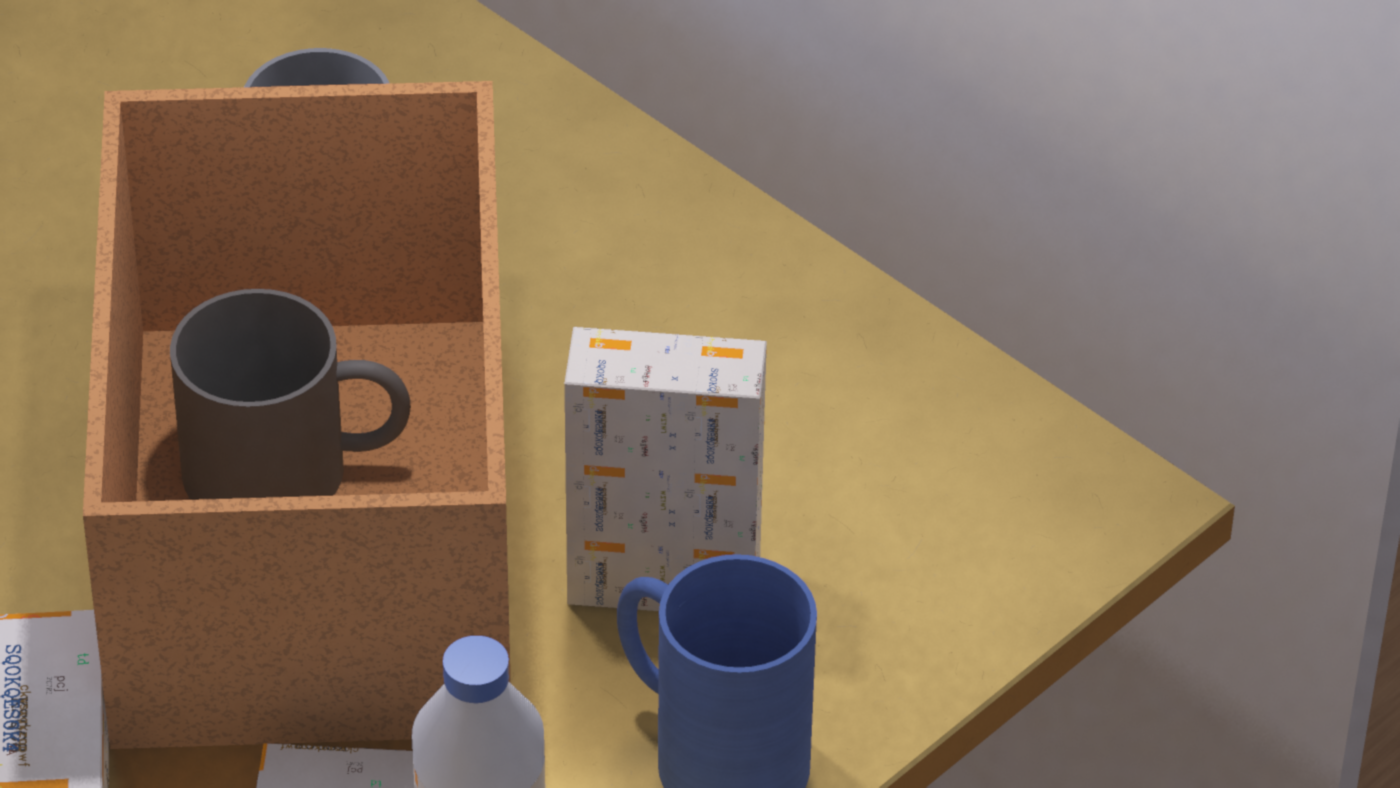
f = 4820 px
- Tell me how far into the scene the bottle at (478, 725) sits, measured from the camera. Round it.
- 2.2 m
- What distance is the point at (652, 526) from the camera at? Round it.
- 2.4 m
- please estimate depth for the mug at (729, 672)
Round it.
- 2.3 m
- Camera-to-point at (1290, 236) range? Round it.
- 2.6 m
- The box at (659, 457) closer than 4.9 m to the lens? Reply YES or NO.
- YES
